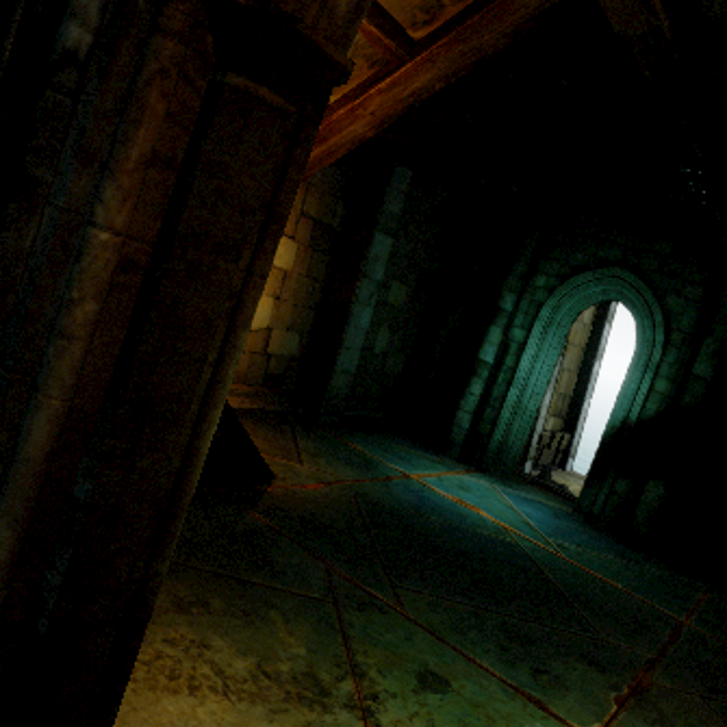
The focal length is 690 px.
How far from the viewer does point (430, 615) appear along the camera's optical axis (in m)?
6.29

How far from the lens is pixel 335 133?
14.7ft

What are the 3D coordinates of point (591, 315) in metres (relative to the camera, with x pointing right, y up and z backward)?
(7.06, 1.50, -21.02)

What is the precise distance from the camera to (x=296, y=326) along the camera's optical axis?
1168 cm

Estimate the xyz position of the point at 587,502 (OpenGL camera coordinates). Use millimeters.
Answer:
(3986, -2438, -12170)

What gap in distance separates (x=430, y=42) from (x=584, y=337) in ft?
60.0

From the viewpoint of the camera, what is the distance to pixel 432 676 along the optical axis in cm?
528

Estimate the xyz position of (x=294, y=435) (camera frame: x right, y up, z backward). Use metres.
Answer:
(-1.04, -1.10, -10.88)

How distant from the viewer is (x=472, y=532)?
910 centimetres

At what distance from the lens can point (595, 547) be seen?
1048 cm

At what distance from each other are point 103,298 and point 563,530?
10274mm

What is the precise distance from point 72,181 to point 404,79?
296cm

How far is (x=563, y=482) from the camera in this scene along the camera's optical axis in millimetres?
19771

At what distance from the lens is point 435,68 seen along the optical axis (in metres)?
4.13

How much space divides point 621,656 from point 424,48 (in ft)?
19.5

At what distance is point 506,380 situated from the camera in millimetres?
13065
